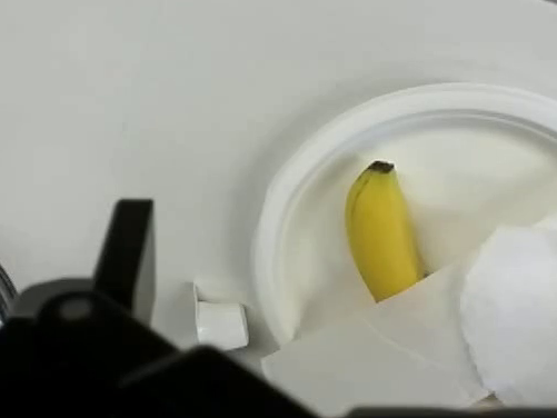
(1) Can you estimate how wide the banana actually is, in cm? Return JSON.
Solution: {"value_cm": 3.6}
(2) Give the depth of the white plate relative to the camera. In cm, please. Return JSON.
Solution: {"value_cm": 44.1}
(3) How long would a straight line from the white plate near (x=495, y=153) to the banana near (x=376, y=209) be, in cm? Return JSON.
Solution: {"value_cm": 7.1}
